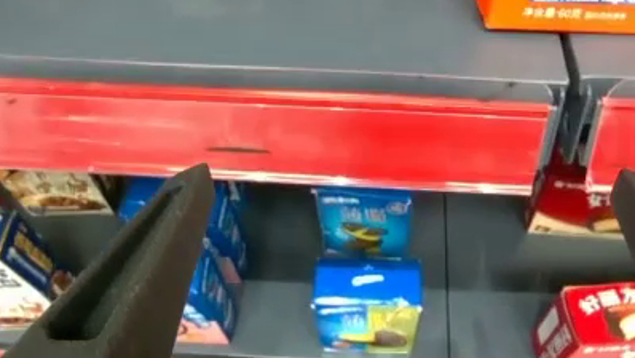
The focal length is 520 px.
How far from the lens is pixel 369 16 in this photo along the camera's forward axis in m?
0.233

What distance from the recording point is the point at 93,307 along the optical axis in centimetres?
8.8

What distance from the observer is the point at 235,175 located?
0.236 m

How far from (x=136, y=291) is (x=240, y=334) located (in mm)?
538

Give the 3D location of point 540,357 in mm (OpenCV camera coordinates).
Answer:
(238, 191, 523)

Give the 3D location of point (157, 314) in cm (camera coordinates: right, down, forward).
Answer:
(-2.8, 2.4, 9.4)

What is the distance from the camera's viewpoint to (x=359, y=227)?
0.563 m

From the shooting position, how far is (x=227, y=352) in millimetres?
587

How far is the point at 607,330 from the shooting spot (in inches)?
17.03

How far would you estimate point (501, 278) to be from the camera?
59.2 cm

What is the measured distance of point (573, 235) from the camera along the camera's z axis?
610 mm

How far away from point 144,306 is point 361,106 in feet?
0.459

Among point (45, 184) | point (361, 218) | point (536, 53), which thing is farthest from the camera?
point (45, 184)

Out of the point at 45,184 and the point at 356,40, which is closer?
the point at 356,40

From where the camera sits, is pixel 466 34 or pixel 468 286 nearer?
pixel 466 34

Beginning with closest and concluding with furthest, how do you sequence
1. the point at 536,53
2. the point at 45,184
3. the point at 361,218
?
1. the point at 536,53
2. the point at 361,218
3. the point at 45,184

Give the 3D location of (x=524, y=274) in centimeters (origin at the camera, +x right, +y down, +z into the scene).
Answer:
(24.8, 11.4, 59.2)

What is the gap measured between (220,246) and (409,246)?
224 mm

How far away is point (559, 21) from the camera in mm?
212

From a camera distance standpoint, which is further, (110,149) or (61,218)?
(61,218)

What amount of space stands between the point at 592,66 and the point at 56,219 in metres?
0.667

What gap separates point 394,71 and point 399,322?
0.333 metres

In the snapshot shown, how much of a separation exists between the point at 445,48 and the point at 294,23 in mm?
68
